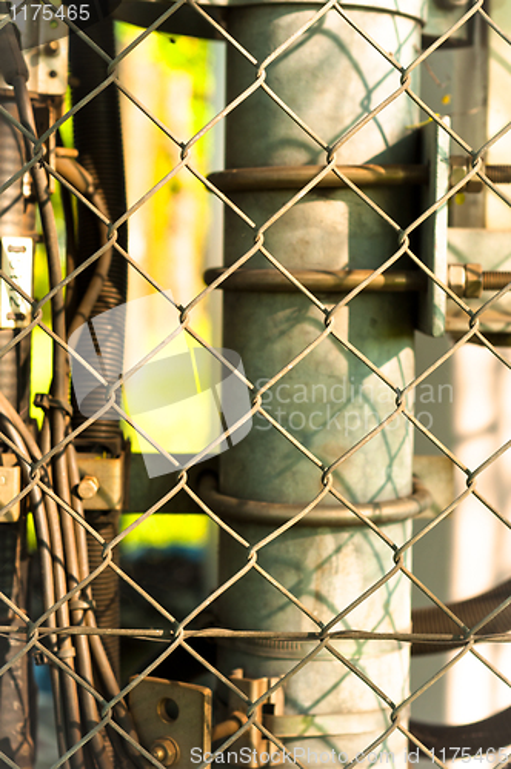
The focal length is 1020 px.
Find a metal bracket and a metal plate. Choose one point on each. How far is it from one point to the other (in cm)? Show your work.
Metal bracket: at (102, 482), depth ≈ 72.4 cm
Metal plate: at (434, 226), depth ≈ 66.4 cm
Gap across the image ≈ 28.3 cm
Depth gap = 72.4 − 66.4 = 6.0 cm
Straight-line distance = √(gap across the image² + depth gap²) = √(28.3² + 6.0²) = 28.9 cm
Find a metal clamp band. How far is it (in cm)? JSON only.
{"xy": [316, 514], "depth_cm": 67.6}
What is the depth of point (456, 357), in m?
0.884
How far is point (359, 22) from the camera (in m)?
0.681
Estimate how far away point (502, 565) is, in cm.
89.9
